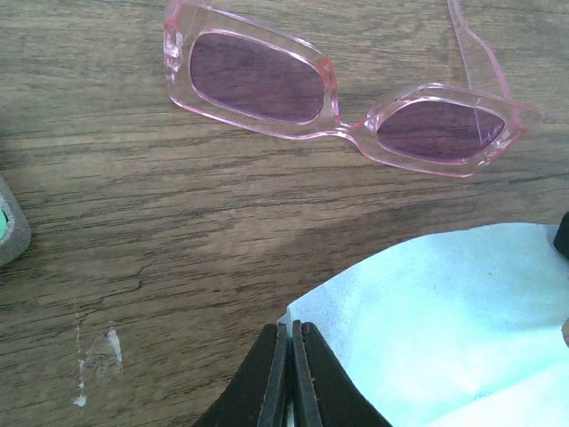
* **spatial distance the point at (330, 232) to the point at (204, 374) (mm):** 70
* **the point at (7, 235) camera depth (mm):** 100
* **the point at (204, 374) range from camera (mm):** 117
* **the point at (472, 295) distance from viewpoint (mm):** 123
* **d(the point at (495, 266), the point at (7, 235)) (mm):** 160
